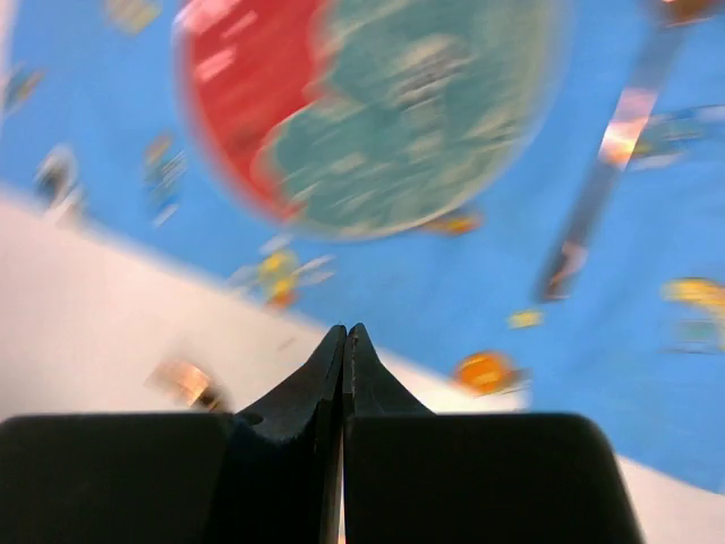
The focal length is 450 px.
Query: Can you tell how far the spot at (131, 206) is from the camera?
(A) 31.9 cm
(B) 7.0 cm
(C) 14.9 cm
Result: A
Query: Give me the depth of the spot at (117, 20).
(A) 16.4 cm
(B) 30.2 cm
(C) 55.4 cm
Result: B
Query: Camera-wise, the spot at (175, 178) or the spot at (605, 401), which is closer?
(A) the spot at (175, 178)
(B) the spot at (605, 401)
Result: B
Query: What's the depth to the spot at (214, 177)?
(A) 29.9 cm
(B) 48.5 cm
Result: A
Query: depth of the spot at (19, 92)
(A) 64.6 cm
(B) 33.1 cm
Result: B
